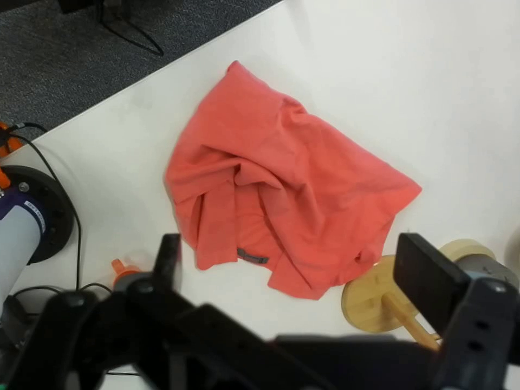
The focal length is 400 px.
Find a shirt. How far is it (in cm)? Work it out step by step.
Location: (322, 162)
Edge pixels: (237, 261), (327, 123)
Span in pixels = √((327 - 237)² + (261 - 123)²) = 165 px
Physical span ≈ 26.9 cm
Distance from the camera = focal length · physical span / span in pixels = 400 · 26.9 / 165 = 65.2 cm
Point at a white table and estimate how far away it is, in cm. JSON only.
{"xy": [447, 108], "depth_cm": 62.7}
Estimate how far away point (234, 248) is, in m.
0.668
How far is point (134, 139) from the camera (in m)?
0.592
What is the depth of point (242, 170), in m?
0.566
